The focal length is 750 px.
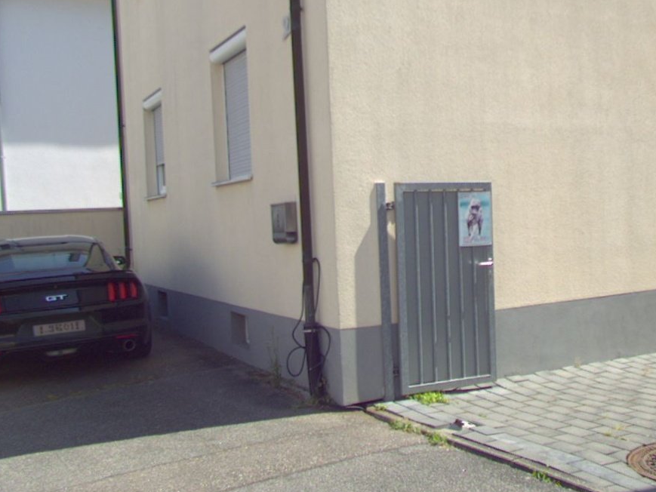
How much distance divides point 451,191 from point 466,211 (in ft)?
0.63

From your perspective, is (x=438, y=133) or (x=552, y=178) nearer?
(x=438, y=133)

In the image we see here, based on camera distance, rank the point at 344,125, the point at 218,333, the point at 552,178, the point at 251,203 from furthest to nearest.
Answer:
the point at 218,333
the point at 251,203
the point at 552,178
the point at 344,125

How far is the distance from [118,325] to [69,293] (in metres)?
0.53

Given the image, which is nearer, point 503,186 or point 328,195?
point 328,195

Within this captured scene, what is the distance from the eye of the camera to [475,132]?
19.8 ft

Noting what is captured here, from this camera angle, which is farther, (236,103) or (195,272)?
(195,272)

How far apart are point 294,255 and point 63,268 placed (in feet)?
7.74

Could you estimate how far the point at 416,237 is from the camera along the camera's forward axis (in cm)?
568

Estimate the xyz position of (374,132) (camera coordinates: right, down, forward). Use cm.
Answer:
(35, -83, 564)

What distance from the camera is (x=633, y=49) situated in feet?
22.5

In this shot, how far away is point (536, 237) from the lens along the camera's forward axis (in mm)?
6362

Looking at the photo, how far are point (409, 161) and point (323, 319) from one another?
1.36 metres

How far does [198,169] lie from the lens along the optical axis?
8.63m

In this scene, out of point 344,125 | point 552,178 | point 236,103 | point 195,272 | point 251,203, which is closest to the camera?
point 344,125

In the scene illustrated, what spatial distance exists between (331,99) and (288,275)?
1.58m

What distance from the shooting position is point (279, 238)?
6586 millimetres

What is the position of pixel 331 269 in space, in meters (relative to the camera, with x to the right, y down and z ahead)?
(0.04, 0.17, 5.62)

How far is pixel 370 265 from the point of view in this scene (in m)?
5.65

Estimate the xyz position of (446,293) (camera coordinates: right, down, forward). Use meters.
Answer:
(0.93, 0.36, 5.82)

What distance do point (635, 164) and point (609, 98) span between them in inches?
26.5

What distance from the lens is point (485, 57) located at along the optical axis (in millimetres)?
6107

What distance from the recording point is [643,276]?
6950 mm
